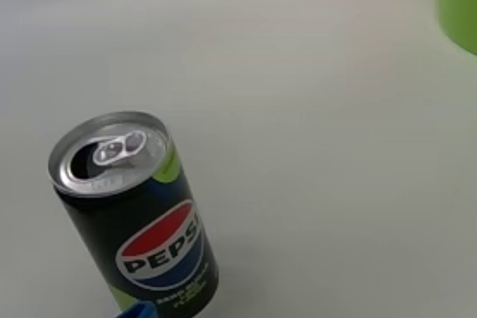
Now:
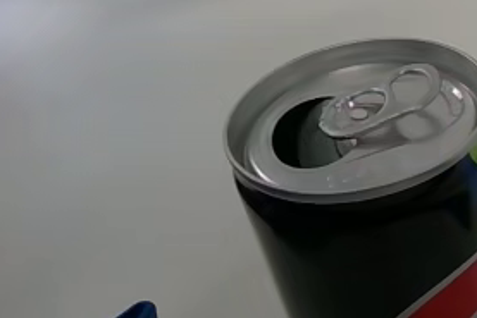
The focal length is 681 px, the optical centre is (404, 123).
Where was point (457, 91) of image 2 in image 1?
[155, 145]
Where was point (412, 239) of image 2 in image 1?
[128, 210]
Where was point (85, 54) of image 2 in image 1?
out of view
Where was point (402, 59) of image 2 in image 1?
[137, 124]
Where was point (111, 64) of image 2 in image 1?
out of view
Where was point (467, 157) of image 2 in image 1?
[152, 177]
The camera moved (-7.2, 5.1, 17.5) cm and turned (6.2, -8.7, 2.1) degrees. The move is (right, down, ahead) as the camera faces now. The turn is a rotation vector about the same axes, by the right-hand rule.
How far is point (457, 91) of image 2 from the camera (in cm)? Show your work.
Match in image 1: (155, 145)
Lens distortion: small
With the camera's turn undone = (155, 145) rotated by (-6.2, 8.7, -2.1) degrees = (267, 224)
Shift in x = 267 - 457 = -190 px
Pixels from centre = 267 - 404 = -137 px
Depth = (focal length * move right - pixels from centre * move ahead) / shift = (681 * (-7.2) - (-137) * 17.5) / (-190) = (-4903.2 - (-2397.5)) / (-190) = -2505.7 / (-190) = 13.2 cm
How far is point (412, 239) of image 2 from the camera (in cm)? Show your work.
Match in image 1: (128, 210)
Lens distortion: small
With the camera's turn undone = (128, 210) rotated by (-6.2, 8.7, -2.1) degrees = (243, 288)
Shift in x = 243 - 412 = -169 px
Pixels from centre = 243 - 404 = -161 px
Depth = (focal length * move right - pixels from centre * move ahead) / shift = (681 * (-7.2) - (-161) * 17.5) / (-169) = (-4903.2 - (-2817.5)) / (-169) = -2085.7 / (-169) = 12.3 cm
